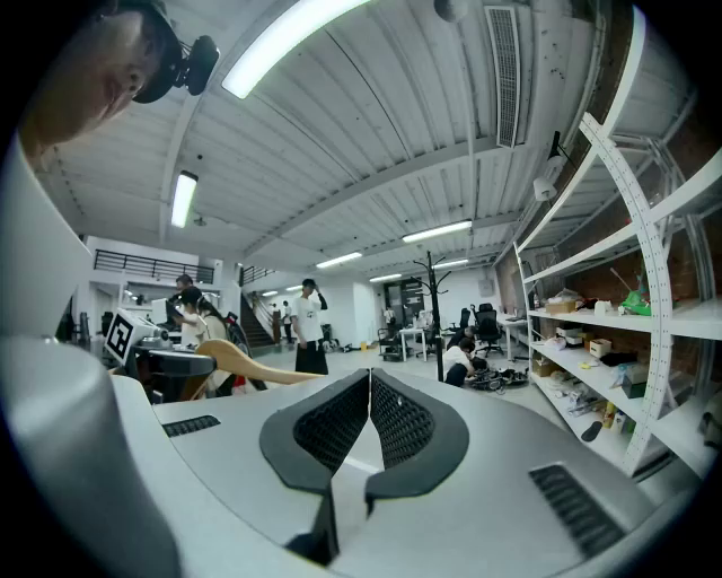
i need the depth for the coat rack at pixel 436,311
Depth: 1.407 m.
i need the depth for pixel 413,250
Depth: 4.740 m.
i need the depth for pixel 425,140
Depth: 1.398 m.
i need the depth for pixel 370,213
Depth: 2.820 m.
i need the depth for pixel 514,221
Depth: 2.645 m.
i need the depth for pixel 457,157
Depth: 1.388 m.
